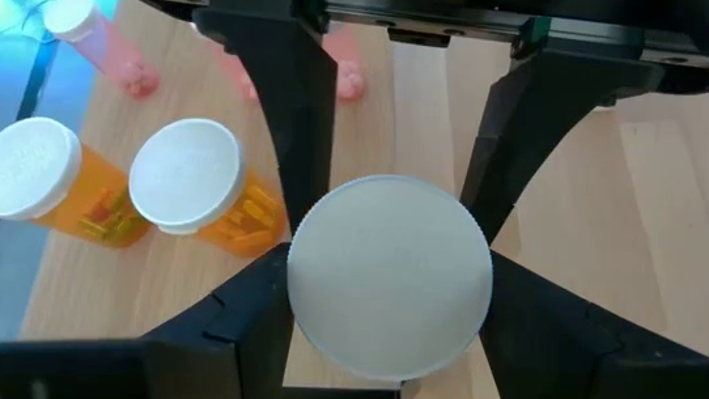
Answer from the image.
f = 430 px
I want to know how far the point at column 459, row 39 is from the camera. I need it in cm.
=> It's about 43.0 cm away.
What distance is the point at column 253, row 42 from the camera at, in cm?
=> Roughly 12.0 cm.
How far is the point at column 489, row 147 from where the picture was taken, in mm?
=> 125 mm or so.
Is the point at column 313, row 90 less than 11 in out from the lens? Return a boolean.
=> True
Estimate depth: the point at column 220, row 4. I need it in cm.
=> I'd estimate 11.6 cm.
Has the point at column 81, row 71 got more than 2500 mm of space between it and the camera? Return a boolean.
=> False
